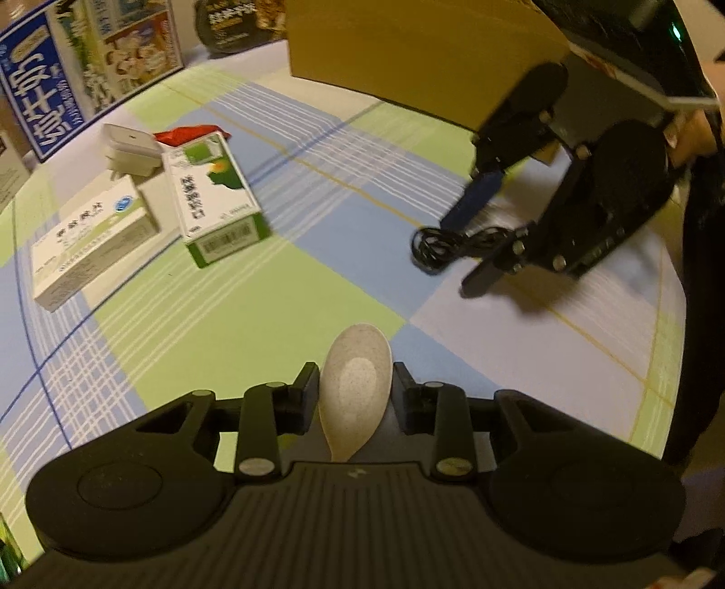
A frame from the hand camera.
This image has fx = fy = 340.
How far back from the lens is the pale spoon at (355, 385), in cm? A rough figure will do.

14cm.

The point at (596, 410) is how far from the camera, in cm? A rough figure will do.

16cm.

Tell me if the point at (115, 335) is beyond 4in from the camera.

Yes.

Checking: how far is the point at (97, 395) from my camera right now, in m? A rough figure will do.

0.16m.

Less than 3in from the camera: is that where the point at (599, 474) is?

Yes.

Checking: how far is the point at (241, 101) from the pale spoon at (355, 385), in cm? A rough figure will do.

34cm.

